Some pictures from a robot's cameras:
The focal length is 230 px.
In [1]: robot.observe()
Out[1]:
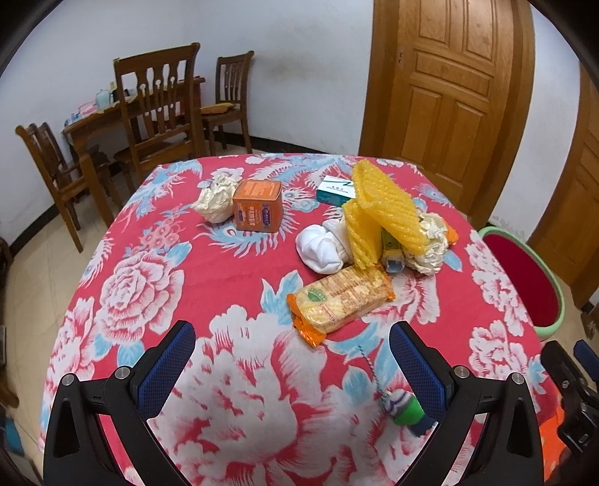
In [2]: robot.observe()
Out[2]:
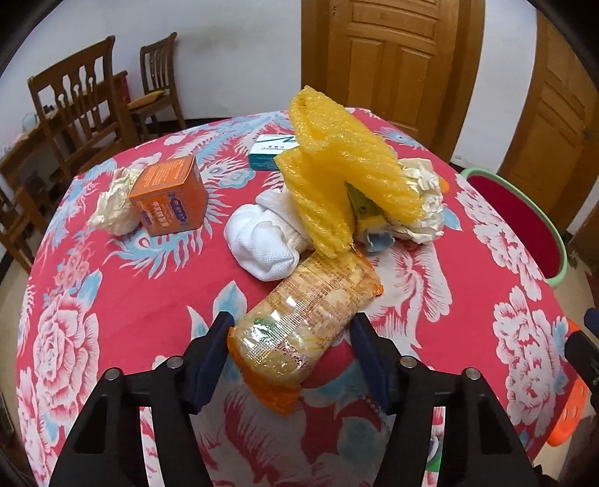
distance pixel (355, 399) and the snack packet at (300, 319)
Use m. 0.053 m
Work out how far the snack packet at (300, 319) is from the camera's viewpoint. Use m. 0.106 m
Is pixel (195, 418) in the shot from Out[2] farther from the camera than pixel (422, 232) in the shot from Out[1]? no
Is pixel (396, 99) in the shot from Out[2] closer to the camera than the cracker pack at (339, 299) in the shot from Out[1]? no
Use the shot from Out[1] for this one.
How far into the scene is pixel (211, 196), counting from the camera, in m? 0.237 m
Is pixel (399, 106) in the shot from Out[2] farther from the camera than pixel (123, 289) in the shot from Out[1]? yes
